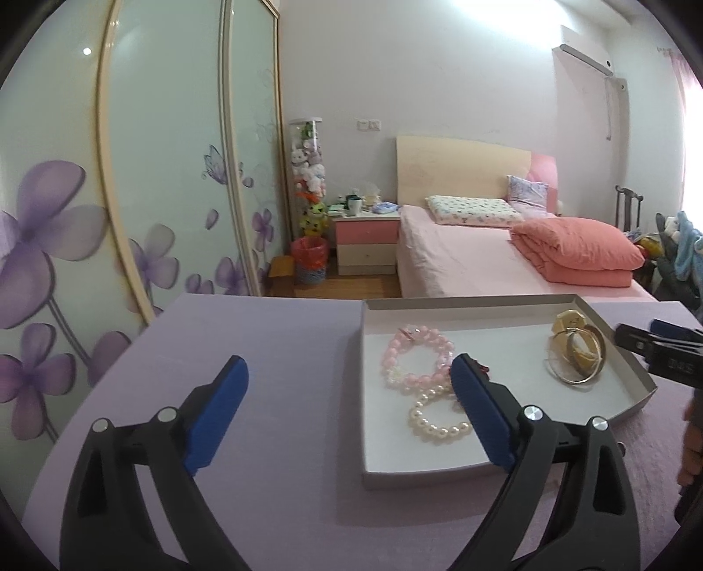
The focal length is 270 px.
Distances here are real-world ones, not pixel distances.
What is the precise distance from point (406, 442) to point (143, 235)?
2.956ft

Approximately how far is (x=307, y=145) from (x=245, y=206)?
0.702 metres

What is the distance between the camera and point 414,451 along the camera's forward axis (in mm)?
176

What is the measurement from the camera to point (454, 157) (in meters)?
1.796

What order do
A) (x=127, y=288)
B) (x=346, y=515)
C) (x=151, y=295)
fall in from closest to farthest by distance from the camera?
1. (x=346, y=515)
2. (x=127, y=288)
3. (x=151, y=295)

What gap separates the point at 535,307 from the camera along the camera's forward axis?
0.306 metres

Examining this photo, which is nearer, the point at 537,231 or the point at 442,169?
the point at 537,231

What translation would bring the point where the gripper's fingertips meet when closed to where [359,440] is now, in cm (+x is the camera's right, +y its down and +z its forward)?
(0.8, 8.8, 6.1)

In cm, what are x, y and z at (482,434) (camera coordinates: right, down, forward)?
(4.6, 5.1, 7.6)

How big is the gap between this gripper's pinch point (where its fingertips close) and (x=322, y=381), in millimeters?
135

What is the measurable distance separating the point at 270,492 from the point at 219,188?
1.282 metres

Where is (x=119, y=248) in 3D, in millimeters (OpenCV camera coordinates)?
(-618, -103, 521)

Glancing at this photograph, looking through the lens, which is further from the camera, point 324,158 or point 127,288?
point 324,158

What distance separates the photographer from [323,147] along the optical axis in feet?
6.199

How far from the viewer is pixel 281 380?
9.90 inches

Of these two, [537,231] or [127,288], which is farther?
[537,231]

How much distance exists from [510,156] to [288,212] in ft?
6.204

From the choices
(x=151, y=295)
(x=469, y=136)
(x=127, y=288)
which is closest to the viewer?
(x=127, y=288)

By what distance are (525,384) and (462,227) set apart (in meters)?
1.518

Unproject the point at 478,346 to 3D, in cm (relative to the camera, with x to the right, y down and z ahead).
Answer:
(14.5, 6.7, 27.6)

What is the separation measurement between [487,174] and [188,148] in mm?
2023

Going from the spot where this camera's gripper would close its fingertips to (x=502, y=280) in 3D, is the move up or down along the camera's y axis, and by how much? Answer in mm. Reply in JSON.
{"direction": "up", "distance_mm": 65}

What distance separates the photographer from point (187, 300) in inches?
15.41

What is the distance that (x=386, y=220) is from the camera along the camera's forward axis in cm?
179.7

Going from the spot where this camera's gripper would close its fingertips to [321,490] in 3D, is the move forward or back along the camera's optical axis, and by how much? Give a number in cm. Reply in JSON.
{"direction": "forward", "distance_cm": 2.2}

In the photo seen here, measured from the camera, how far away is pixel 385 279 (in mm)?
1936

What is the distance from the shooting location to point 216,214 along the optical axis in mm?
1117
